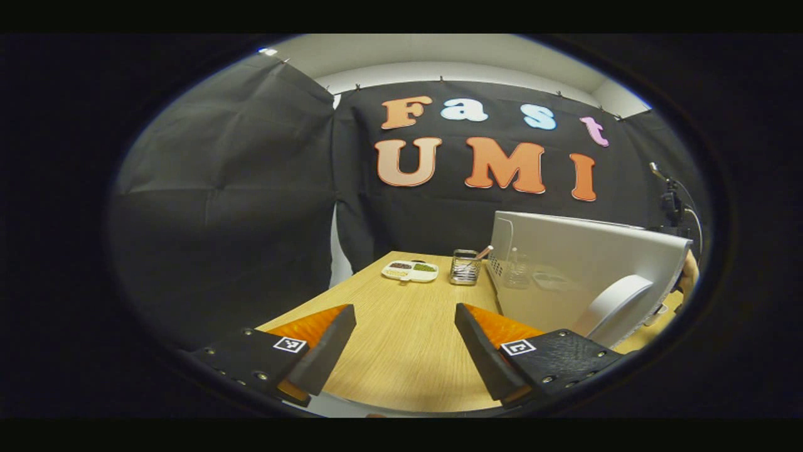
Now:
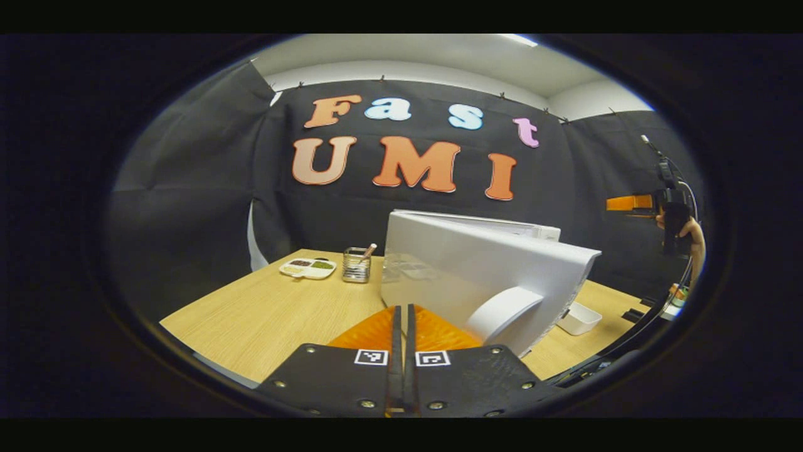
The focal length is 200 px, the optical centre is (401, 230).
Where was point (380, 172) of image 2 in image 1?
[471, 174]
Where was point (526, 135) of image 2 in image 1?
[595, 134]
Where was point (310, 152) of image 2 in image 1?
[395, 154]
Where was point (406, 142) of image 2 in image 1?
[492, 143]
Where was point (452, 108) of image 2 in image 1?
[523, 108]
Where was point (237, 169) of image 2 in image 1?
[317, 172]
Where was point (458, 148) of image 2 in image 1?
[542, 149]
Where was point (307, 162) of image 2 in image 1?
[393, 163]
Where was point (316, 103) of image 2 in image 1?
[385, 104]
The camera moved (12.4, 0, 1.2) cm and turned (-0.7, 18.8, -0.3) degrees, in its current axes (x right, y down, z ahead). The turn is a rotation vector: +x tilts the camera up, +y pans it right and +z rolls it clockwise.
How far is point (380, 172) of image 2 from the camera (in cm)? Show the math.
In image 1: (471, 174)
Lens distortion: too large to triangulate
Depth ≈ 86.4 cm
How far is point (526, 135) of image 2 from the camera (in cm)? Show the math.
In image 1: (595, 134)
Lens distortion: too large to triangulate
Depth ≈ 76.9 cm
